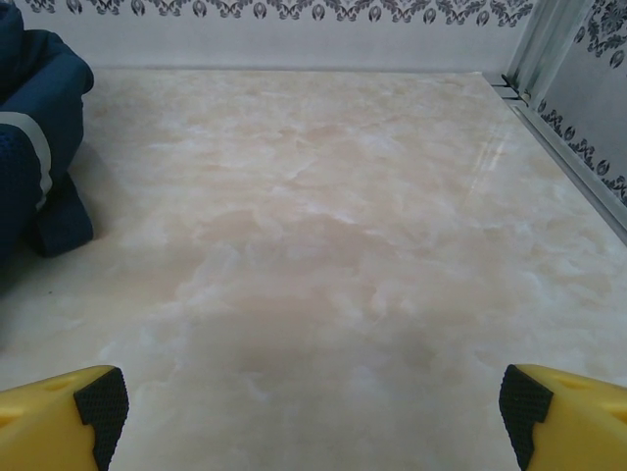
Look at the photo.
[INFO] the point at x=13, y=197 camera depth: 0.170 meters
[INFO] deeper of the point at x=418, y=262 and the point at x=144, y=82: the point at x=144, y=82
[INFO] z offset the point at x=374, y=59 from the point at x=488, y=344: 0.239 meters
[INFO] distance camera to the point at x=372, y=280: 0.218 meters
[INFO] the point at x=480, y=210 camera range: 0.265 meters
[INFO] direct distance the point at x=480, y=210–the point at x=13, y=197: 0.266 meters
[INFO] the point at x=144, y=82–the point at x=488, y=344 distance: 0.358 meters
